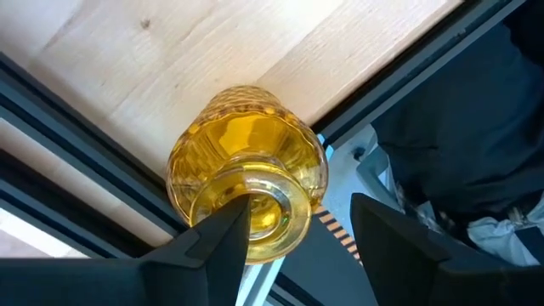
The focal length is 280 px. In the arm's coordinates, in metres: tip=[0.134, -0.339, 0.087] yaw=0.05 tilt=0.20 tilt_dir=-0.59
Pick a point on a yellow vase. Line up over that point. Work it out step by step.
Yellow vase: at (248, 150)
Spot straight below the gripper: (299, 203)
Offset right in the picture ≈ -0.018 m
Offset up in the picture ≈ 0.017 m
Picture right, in the arm's axes = (cos(yaw), sin(yaw)) = (cos(0.05), sin(0.05)) = (0.999, 0.050)
Picture up, in the arm's axes = (-sin(yaw), cos(yaw)) = (-0.050, 0.999)
Move = offset right × picture right + offset up × picture up = -0.018 × (0.999, 0.050) + 0.017 × (-0.050, 0.999) = (-0.019, 0.016) m
Goal = tip + move = (0.134, -0.339) + (-0.019, 0.016) = (0.115, -0.323) m
Length of the move = √((-0.019)² + 0.016²) = 0.025 m
Lined up before moving (within 0.02 m)? 0.025 ≥ 0.02, so no
